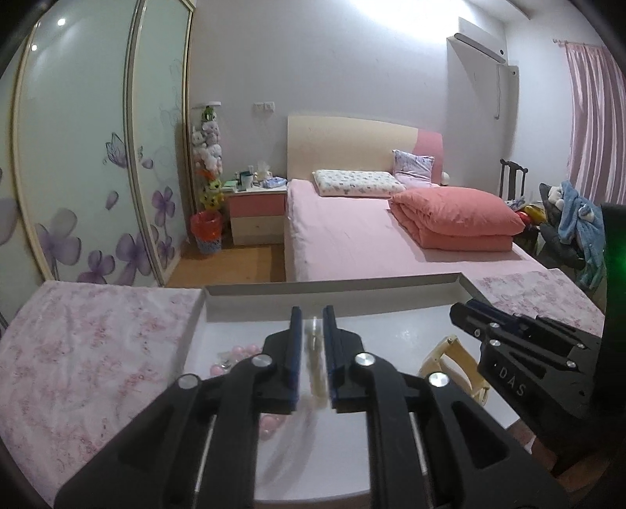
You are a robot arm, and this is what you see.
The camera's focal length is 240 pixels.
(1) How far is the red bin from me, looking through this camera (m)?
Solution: approximately 1.70 m
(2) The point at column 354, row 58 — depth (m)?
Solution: approximately 1.54 m
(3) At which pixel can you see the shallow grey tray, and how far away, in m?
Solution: column 332, row 284, 0.26 m
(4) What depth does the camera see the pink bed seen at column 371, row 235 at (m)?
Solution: approximately 1.17 m
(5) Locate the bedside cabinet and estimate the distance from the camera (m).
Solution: column 256, row 213, 1.80 m
